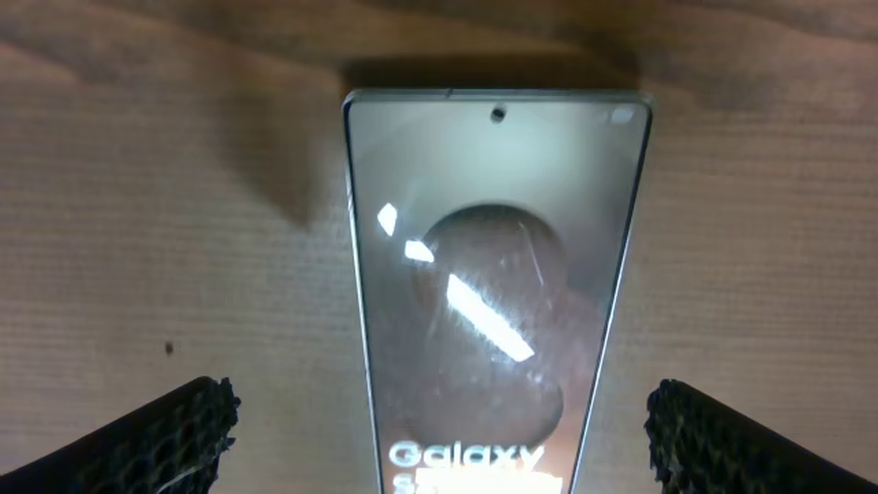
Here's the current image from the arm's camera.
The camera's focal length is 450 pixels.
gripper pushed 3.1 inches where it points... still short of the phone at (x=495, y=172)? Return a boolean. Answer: False
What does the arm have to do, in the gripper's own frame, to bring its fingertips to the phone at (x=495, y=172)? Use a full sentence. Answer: Using the gripper's own axes, the move from the fingertips to the phone at (x=495, y=172) is 0.6 inches right, 1.5 inches up and 1.7 inches forward.
